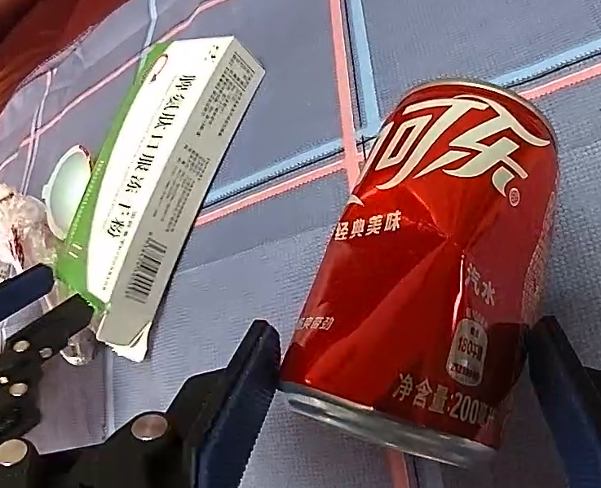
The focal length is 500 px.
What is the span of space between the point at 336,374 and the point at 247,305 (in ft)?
0.38

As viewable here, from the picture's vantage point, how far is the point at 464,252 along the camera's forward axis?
10.0cm

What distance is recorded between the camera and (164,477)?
7.6cm

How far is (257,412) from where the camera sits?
0.335ft

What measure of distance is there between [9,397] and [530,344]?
0.627ft

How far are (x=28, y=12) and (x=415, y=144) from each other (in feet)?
3.66

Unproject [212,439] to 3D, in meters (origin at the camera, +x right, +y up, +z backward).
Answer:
(-0.016, -0.033, -0.081)

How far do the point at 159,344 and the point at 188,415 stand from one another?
0.16m

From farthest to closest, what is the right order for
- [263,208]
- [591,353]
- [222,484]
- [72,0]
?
[72,0] → [263,208] → [591,353] → [222,484]

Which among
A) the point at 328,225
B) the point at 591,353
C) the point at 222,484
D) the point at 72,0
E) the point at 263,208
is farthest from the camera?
the point at 72,0

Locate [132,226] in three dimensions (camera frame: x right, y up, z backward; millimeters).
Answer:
(-79, 7, -226)

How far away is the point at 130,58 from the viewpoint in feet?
1.17

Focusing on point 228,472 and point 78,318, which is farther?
point 78,318

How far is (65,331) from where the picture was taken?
22.5 cm

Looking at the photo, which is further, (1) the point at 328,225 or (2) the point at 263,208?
(2) the point at 263,208

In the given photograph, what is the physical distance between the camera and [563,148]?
151 millimetres

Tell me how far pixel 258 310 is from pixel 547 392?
0.436 feet

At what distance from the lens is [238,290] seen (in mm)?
216

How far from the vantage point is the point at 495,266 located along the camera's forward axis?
102 millimetres

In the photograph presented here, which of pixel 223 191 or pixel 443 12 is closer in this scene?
pixel 443 12

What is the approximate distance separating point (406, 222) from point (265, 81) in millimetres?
171

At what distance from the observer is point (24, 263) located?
0.28 meters

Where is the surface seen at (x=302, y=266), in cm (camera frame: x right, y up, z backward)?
(0.1, -0.9, -19.9)
